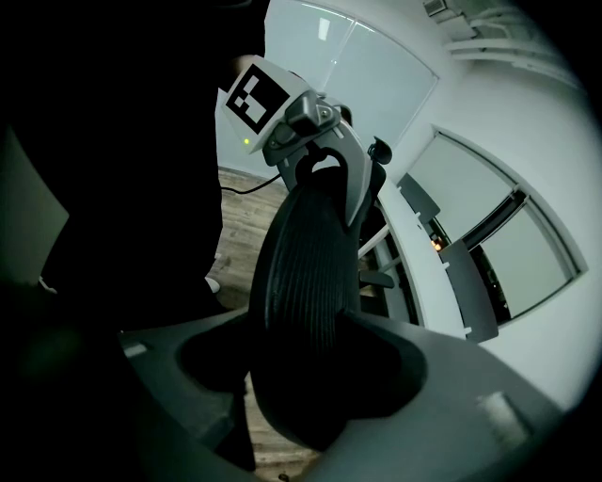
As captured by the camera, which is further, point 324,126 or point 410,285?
point 410,285

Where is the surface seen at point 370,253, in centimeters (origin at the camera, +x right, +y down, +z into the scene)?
(96.5, 21.0, 190.3)

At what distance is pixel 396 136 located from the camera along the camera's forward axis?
1.40 m

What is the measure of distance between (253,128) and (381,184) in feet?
3.76

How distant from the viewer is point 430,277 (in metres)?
0.74

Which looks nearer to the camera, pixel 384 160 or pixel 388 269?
pixel 384 160

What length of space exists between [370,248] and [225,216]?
1.49 m

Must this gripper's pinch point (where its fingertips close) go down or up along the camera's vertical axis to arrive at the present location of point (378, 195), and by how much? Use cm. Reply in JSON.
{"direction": "up", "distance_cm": 46.4}

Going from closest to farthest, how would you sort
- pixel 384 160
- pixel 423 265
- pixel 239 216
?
pixel 423 265
pixel 384 160
pixel 239 216

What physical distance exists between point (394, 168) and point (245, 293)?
240.1 centimetres

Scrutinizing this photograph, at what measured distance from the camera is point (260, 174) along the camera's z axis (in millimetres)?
1914

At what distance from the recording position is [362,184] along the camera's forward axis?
0.13 metres

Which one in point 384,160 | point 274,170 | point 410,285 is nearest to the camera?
point 410,285

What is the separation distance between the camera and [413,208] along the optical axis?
4.454 feet

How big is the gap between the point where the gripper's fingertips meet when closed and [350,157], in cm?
14.3

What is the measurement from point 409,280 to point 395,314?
3.224ft

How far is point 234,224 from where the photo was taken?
1.37 meters

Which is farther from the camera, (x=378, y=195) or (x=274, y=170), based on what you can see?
(x=274, y=170)

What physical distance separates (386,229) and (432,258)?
0.46 metres

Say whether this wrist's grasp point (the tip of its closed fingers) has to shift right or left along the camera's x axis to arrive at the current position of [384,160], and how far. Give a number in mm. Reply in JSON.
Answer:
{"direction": "right", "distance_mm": 644}

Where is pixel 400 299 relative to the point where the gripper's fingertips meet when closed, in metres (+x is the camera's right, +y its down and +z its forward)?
(1.227, 0.707, 1.376)

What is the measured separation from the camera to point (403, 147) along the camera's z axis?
1.46 metres

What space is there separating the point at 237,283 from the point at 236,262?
7.68 inches

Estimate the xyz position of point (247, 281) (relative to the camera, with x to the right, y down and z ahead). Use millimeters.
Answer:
(-457, 351, 1113)

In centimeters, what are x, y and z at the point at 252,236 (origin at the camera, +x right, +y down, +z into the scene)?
(-49.8, -2.2, 136.2)

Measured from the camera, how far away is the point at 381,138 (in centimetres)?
145.9

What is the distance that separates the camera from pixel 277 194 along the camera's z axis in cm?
186.9
